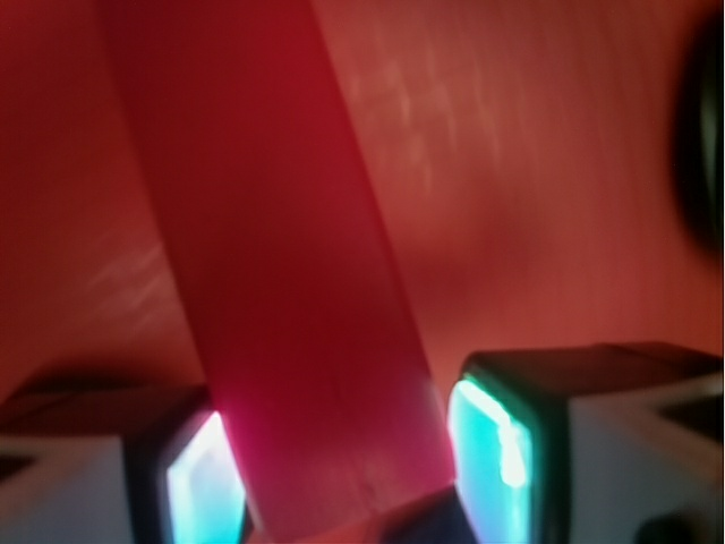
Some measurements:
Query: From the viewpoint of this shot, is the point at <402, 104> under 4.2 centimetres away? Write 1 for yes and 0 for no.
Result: 0
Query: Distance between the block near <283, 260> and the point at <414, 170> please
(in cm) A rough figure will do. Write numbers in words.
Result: four centimetres
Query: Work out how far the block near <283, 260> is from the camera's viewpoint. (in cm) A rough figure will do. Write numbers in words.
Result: seven centimetres
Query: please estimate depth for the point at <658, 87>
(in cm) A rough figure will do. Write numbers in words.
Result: eight centimetres
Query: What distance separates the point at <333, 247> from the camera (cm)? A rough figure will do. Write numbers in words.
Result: seven centimetres
